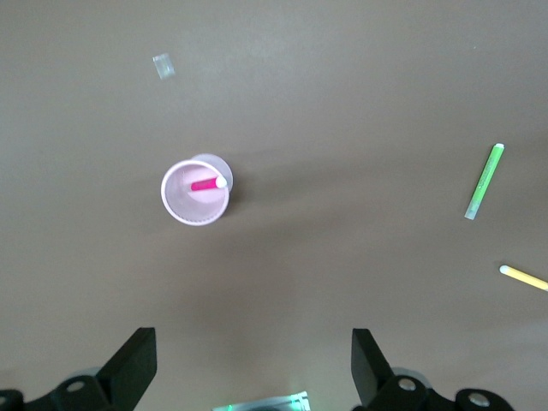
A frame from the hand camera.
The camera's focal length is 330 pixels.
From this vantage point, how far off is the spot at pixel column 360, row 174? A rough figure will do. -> Estimated at 54 cm.
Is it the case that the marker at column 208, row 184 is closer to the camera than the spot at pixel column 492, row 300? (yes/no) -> Yes.
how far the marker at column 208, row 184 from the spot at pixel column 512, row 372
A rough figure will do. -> 71 cm or so.
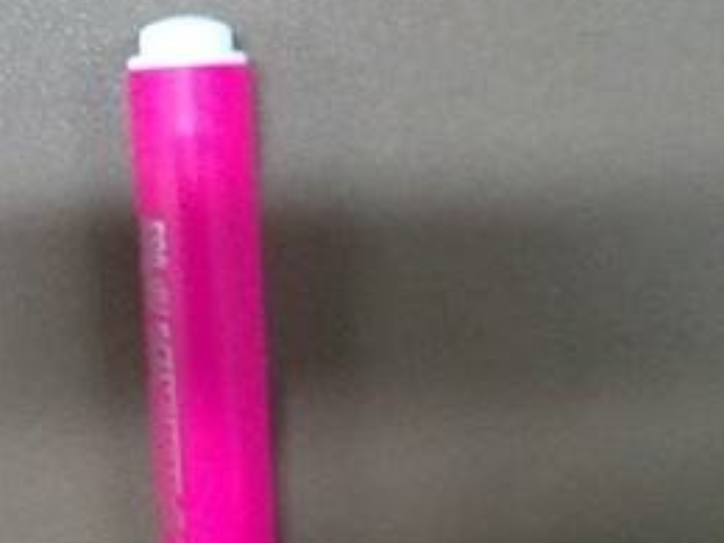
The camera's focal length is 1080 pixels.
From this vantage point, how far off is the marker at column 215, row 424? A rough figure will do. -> Estimated at 13 cm.
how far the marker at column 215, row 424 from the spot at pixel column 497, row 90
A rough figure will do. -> 6 cm or so.
